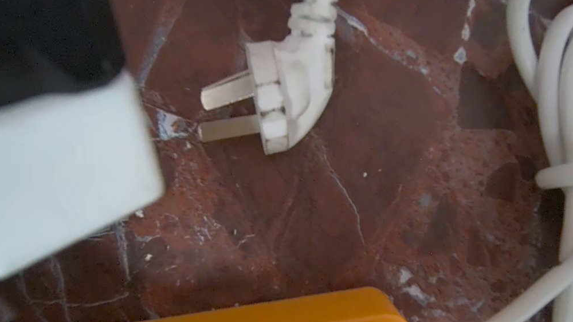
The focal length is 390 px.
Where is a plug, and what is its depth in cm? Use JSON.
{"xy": [285, 79], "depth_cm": 12.1}
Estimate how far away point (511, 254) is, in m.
0.17
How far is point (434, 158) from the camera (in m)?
0.16
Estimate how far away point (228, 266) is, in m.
0.15
